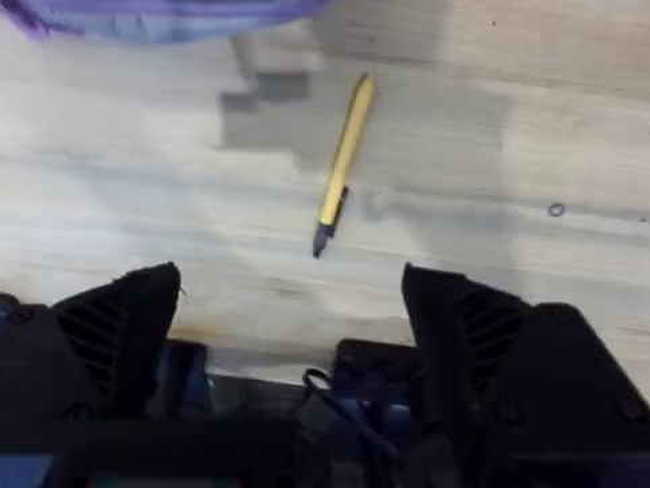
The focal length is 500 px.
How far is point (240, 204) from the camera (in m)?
0.391
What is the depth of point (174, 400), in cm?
43.7
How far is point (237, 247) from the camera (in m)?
0.413
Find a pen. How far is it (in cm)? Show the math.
Pixel: (341, 161)
Edges: (318, 257), (367, 74)
Size in pixels = sqrt((367 - 318)^2 + (257 - 74)^2) = 189 px
Actual size: about 14.9 cm
Distance from the camera = focal length * actual size / size in pixels = 500 * 14.9 / 189 = 39.4 cm
